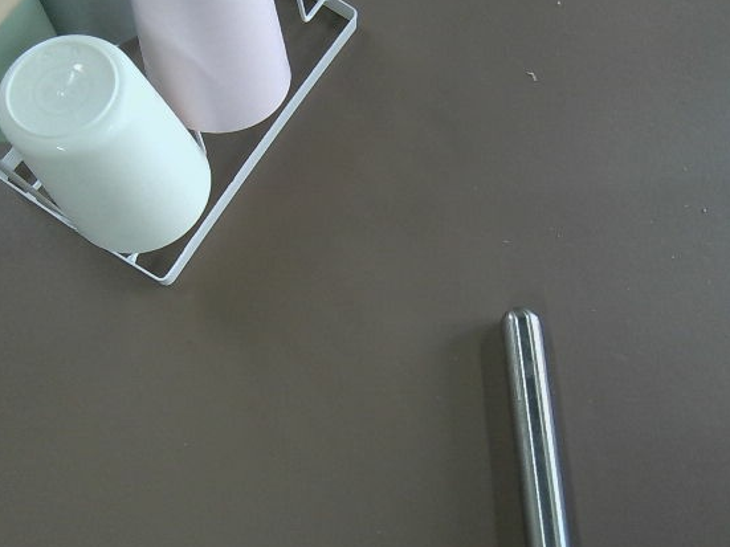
What is the distance between pixel 575,227 and pixel 149,444, measured point to point (millimeters)? Number only. 304
In the actual world, pixel 671,473 is how far from pixel 382,245 (millimeters)? Number only. 228
Pixel 118,131 or pixel 575,227, farther from camera? pixel 575,227
